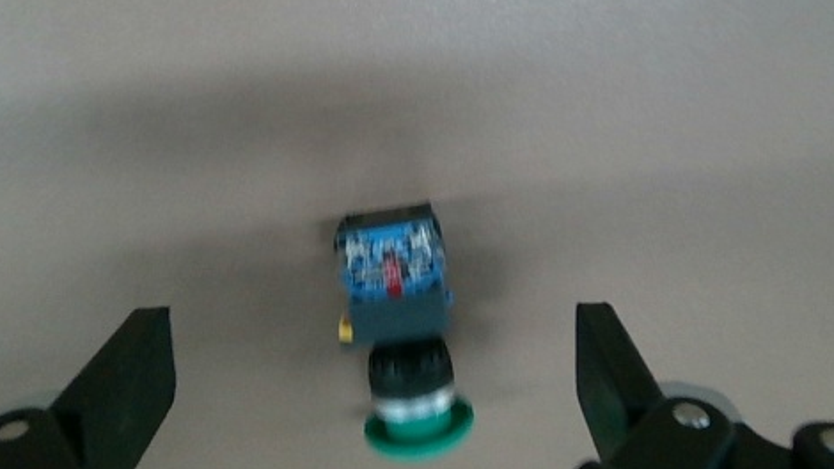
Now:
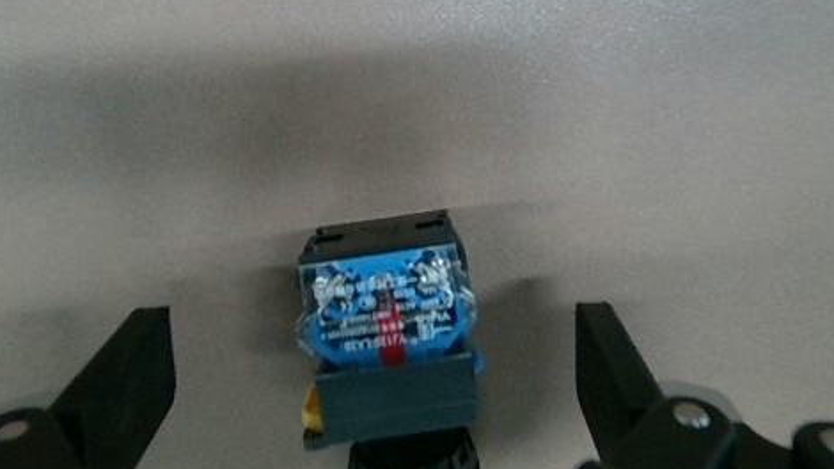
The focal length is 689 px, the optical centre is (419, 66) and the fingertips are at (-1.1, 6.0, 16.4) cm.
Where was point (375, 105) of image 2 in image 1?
[375, 111]
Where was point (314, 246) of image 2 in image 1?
[345, 222]
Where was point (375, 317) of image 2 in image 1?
[383, 269]
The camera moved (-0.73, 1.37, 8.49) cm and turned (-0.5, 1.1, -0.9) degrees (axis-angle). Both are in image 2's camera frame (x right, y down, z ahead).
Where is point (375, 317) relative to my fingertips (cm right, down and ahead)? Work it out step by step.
In image 1: (383, 269)
Lens distortion: small
Without the rotation = (383, 269) rotated by (0.5, -1.1, 0.9) degrees = (367, 262)
Disparity in y = 262 - 317 = -55 px
Pixels from centre = 262 - 66 = 196 px
Depth = (focal length * move down - pixels from centre * move ahead) / disparity = (689 * 1.37 - 196 * 8.49) / (-55) = (943.93 - 1664.04) / (-55) = -720.11 / (-55) = 13.1 cm
Right of the camera = (x - centre x) * depth / focal length = (375 - 419) * 13.1 / 689 = -0.8 cm
Down from the camera = (y - centre y) * depth / focal length = (317 - 66) * 13.1 / 689 = 4.8 cm
Offset = (right, down, depth) - fingertips = (-0.8, 4.8, 13.1) - (-1.1, 6.0, 16.4) = (0.3, -1.2, -3.3) cm
Between the fingers? maybe
